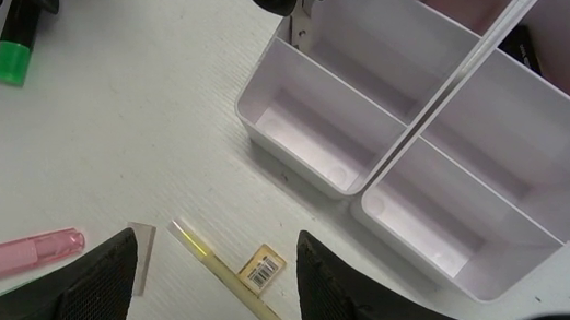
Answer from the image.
1. gripper to the pink highlighter at (10, 258): go left or go right?
left
2. What forward distance along the tool axis separates the fingertips from the pink highlighter at (10, 258)?
around 95 mm
